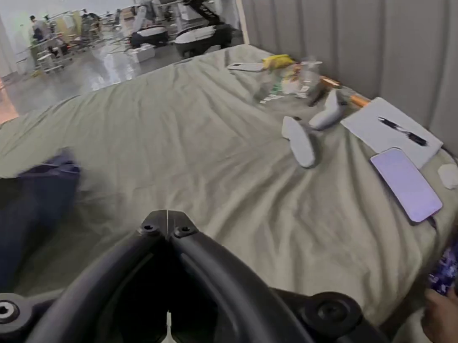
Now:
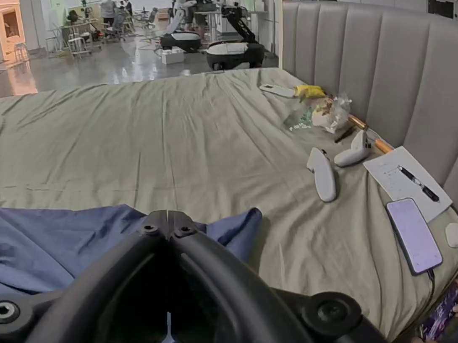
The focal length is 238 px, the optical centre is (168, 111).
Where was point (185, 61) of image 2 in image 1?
[157, 56]
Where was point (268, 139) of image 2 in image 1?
[241, 117]
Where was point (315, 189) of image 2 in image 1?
[294, 157]
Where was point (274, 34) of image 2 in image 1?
[237, 12]
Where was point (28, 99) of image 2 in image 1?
[7, 126]
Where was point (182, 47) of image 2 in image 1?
[151, 43]
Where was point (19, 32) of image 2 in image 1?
out of view
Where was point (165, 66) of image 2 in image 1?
[138, 64]
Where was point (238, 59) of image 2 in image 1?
[207, 43]
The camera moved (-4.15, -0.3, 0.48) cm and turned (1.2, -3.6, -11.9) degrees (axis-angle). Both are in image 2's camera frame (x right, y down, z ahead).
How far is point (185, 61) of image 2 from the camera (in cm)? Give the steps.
Match in image 1: (157, 56)
Lens distortion: small
Corrected for the turn = (157, 56) rotated by (-1.2, 3.6, 11.9) degrees = (183, 62)
Disparity in x = 183 - 185 = -2 px, too small to triangulate
Depth ≈ 361.0 cm
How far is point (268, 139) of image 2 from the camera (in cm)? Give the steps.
Match in image 1: (241, 117)
Lens distortion: too large to triangulate
Depth ≈ 57.0 cm
